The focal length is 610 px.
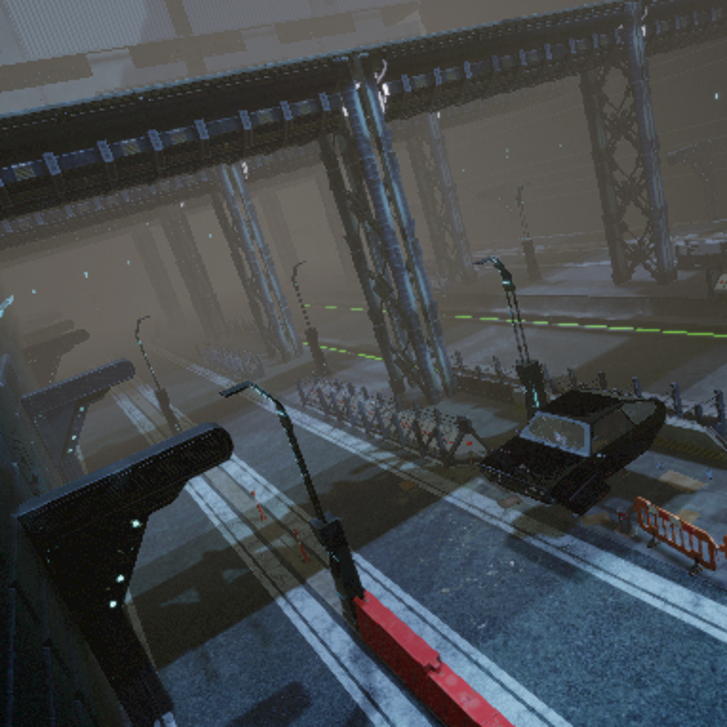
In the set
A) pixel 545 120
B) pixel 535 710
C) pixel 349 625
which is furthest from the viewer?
pixel 545 120

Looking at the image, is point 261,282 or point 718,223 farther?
point 718,223

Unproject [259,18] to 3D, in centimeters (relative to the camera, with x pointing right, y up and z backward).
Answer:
(-936, 3170, -5784)

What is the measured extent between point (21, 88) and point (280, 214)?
80.0 ft

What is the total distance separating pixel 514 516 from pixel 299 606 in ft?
17.9

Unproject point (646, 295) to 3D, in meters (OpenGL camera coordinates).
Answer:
(13.11, 3.09, -27.60)

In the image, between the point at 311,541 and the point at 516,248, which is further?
the point at 516,248

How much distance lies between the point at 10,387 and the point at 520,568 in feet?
53.5

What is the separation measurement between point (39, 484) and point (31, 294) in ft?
250

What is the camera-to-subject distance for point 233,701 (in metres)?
11.6

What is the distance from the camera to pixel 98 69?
52.2 m

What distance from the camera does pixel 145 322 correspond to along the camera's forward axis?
7692 cm

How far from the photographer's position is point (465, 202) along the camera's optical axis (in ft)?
192

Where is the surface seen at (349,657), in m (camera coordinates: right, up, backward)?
(-0.25, -5.75, -11.70)

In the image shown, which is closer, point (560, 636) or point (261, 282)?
point (560, 636)

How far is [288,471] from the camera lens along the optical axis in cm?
2106

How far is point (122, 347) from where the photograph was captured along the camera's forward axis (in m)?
62.0

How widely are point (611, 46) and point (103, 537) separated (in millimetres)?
26030

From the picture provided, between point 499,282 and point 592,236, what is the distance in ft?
34.8

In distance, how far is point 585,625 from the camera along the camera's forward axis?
10602mm

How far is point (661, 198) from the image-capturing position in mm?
27248

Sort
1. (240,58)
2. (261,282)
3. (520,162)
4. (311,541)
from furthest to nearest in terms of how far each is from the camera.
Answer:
1. (240,58)
2. (520,162)
3. (261,282)
4. (311,541)

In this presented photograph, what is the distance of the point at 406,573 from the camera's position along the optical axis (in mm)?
13623
